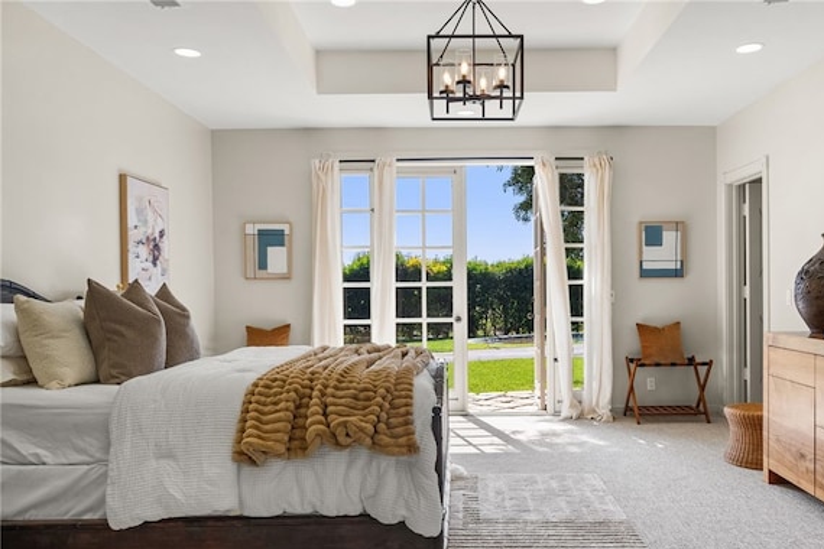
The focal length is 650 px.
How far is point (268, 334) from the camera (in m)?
5.418
